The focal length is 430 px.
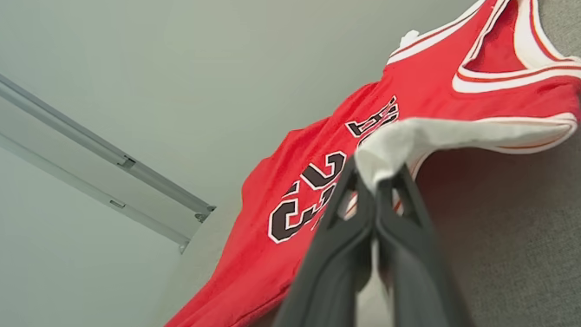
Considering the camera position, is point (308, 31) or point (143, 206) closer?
point (308, 31)

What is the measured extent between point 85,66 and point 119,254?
1.340 ft

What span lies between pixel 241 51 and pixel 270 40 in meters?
0.064

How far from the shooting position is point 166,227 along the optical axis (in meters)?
1.096

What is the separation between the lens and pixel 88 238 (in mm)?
998

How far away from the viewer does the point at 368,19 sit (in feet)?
2.278

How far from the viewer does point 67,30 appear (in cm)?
85.2

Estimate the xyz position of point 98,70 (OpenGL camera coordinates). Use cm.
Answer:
(-38.0, 18.8, -90.6)

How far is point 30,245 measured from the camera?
933mm

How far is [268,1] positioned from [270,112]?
0.234 metres

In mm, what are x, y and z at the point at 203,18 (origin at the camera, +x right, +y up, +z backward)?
(-153, 258, -772)

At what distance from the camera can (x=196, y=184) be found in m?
1.077

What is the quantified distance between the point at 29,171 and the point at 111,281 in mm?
295

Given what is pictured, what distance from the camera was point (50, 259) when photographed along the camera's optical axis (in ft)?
3.082

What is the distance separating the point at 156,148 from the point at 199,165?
3.98 inches

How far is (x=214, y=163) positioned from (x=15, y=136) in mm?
423

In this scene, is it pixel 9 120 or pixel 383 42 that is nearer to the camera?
pixel 383 42

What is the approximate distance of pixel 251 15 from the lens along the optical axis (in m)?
0.745

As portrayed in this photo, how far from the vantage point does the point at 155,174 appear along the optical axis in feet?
3.539

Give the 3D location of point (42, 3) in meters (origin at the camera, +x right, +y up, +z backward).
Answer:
(-0.449, 0.292, -0.822)

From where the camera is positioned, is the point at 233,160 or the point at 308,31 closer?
the point at 308,31
